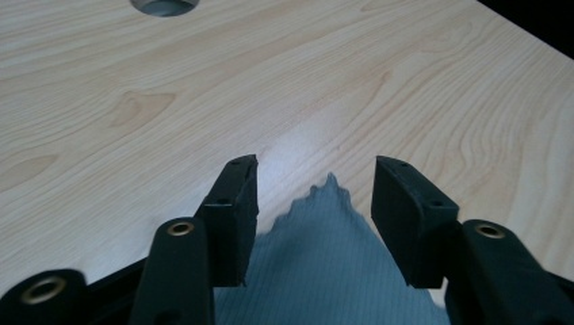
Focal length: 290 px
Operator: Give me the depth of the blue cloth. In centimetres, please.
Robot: 13.6 cm
